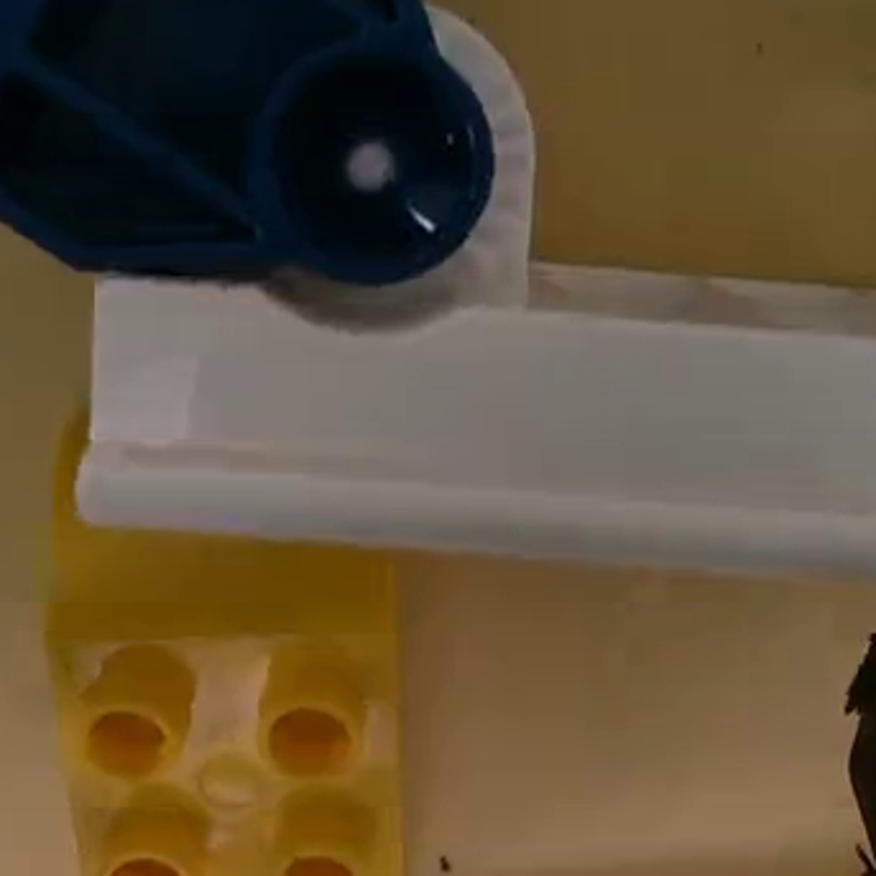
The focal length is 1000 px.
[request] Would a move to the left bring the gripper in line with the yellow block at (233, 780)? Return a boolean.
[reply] true
